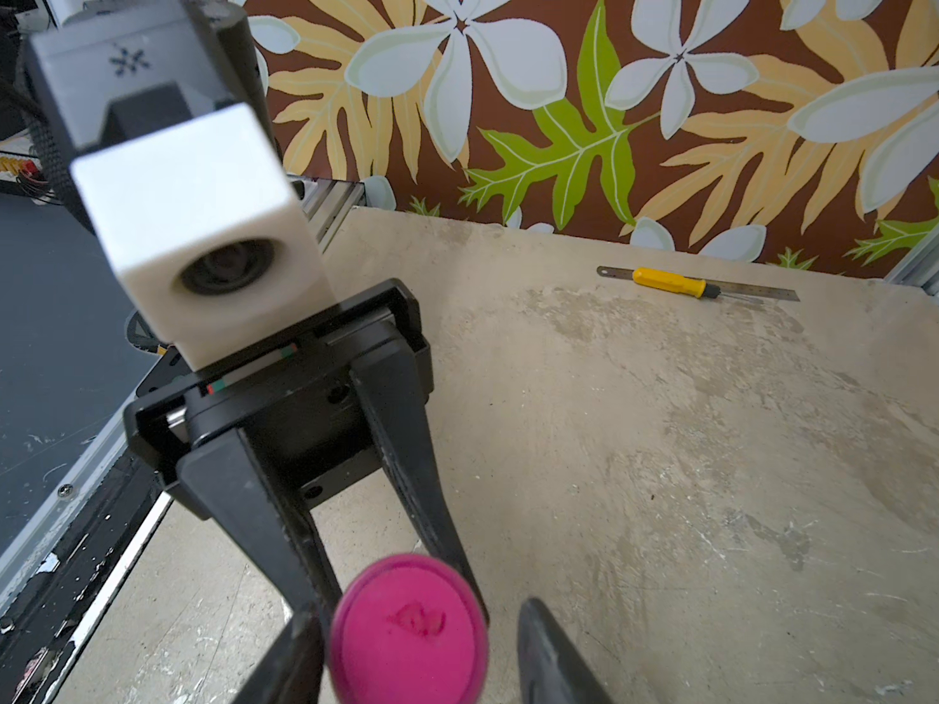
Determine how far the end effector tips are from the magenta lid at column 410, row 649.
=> About 0.9 centimeters
